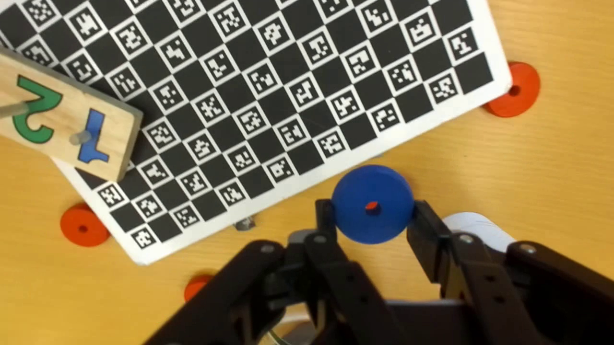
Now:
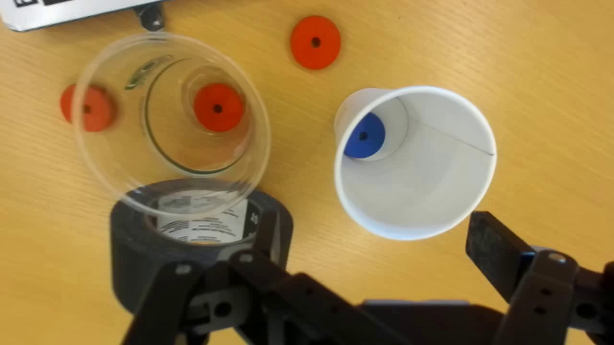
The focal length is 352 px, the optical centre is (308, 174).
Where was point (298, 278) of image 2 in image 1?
on the gripper
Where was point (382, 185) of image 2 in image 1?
hidden
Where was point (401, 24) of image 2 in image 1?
[468, 160]
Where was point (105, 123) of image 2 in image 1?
hidden
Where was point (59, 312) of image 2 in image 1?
out of view
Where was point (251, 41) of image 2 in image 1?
hidden
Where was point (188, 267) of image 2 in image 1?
on the gripper
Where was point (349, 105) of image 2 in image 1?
hidden
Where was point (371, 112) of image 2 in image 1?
hidden
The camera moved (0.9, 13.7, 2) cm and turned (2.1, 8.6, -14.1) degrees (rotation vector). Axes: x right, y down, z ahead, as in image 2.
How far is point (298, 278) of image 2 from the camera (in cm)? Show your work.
Same point in image 1: it moves with the camera, so can't triangulate
Estimated depth ~ 9.7 cm
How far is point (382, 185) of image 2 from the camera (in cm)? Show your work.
Same point in image 1: hidden, so can't triangulate
Estimated depth ~ 25.7 cm
